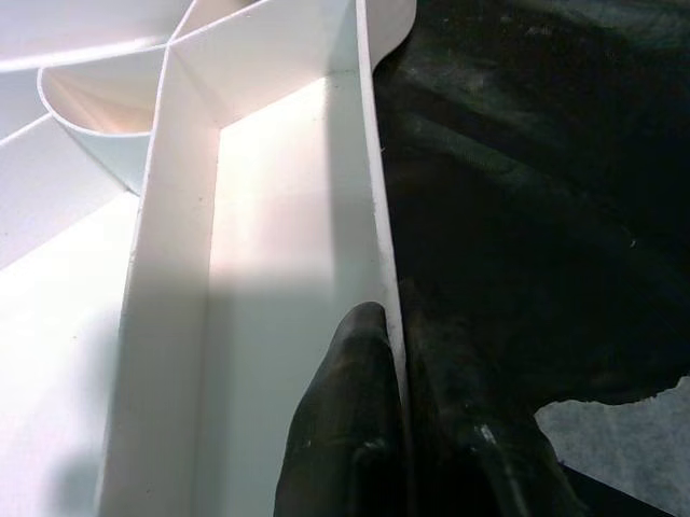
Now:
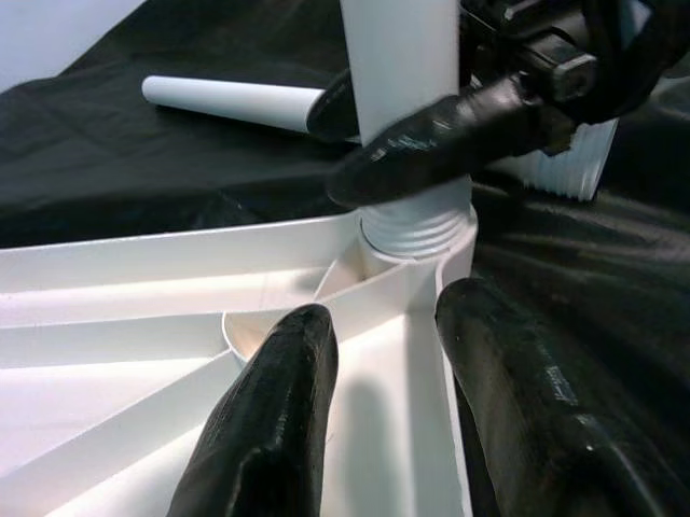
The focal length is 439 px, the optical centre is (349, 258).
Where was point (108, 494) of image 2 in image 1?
out of view
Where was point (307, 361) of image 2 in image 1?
on the gripper
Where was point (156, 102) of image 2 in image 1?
out of view
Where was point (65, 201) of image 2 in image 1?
out of view
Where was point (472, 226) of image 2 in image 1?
out of view
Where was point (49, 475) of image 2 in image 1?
out of view
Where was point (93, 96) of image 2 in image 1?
out of view
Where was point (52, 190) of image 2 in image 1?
out of view
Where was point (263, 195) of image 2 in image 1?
out of view
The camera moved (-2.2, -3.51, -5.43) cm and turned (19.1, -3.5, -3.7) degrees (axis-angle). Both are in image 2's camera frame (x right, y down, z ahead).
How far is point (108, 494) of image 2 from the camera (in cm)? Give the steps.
Match in image 1: out of view, so can't triangulate
Depth ≈ 14.6 cm
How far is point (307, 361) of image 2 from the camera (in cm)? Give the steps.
Match in image 1: it moves with the camera, so can't triangulate
Depth ≈ 7.5 cm
